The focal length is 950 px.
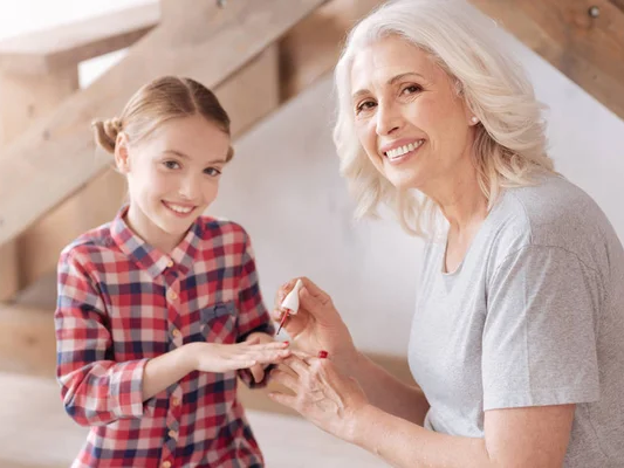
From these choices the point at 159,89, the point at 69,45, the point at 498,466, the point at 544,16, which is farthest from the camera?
the point at 69,45

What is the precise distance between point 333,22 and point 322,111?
409 mm

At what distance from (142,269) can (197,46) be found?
1208mm

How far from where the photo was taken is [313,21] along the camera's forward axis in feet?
9.91

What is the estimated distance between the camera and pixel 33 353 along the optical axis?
338cm

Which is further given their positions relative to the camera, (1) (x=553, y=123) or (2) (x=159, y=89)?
(1) (x=553, y=123)

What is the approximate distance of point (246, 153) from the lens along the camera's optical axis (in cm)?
345

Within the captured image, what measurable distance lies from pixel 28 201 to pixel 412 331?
1.75 metres

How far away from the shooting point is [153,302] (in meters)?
1.73

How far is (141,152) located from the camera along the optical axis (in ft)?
5.64

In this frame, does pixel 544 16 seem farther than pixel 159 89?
Yes

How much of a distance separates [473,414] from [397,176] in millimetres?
421

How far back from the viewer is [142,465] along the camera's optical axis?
1710 mm

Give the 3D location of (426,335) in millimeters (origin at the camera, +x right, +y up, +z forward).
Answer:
(205, -181, 1684)

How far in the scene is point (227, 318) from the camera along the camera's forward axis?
182cm

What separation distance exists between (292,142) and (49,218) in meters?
0.94

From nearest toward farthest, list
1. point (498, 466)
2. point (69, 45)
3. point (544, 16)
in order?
point (498, 466) < point (544, 16) < point (69, 45)

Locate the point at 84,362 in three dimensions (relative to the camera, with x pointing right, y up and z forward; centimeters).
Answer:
(-39, -22, 164)

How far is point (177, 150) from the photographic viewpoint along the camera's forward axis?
1684 millimetres

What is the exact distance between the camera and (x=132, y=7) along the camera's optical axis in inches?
138

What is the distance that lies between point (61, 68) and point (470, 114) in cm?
196

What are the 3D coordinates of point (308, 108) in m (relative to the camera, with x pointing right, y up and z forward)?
(-0.01, 0.44, 3.33)
